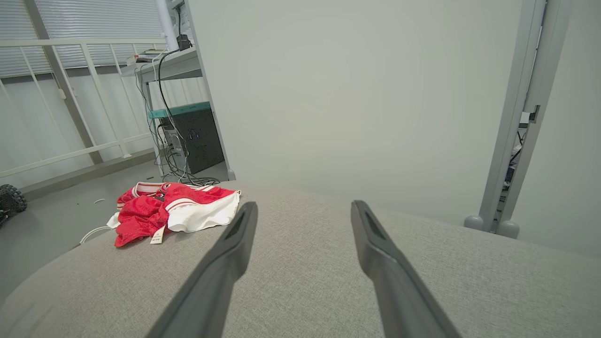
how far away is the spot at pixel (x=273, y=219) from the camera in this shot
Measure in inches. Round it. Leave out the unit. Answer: 15
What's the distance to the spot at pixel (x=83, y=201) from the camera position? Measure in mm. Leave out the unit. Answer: 1557
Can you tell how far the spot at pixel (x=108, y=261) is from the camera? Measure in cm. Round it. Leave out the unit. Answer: 34
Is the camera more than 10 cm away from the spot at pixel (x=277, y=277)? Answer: yes
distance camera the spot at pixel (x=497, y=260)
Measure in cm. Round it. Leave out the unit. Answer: 26
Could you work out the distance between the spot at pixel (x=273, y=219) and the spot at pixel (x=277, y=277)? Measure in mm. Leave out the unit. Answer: 134
